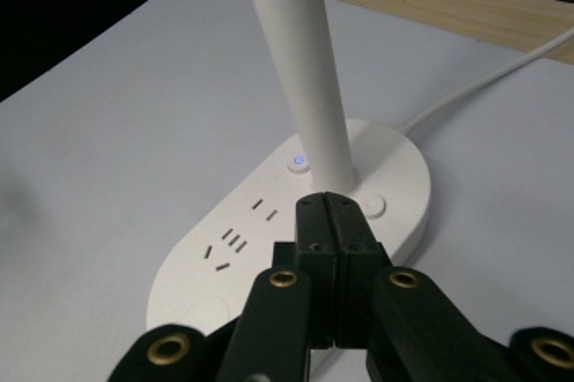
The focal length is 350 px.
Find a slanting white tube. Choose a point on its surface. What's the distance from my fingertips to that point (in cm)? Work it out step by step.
Where the fingertips would meet: at (315, 215), depth ≈ 11.2 cm
Slanting white tube: at (293, 20), depth ≈ 11.1 cm
Forward = object depth − fingertip depth = 11.1 − 11.2 = -0.1 cm
Right of the fingertips ≈ -0.7 cm
Down from the fingertips ≈ -6.1 cm
Total distance = √(forward² + right² + down²) = √((-0.1)² + (-0.7)² + (-6.1)²) = 6.1 cm
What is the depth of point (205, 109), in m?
0.312
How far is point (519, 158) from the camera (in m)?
0.210
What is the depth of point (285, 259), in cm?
8.7
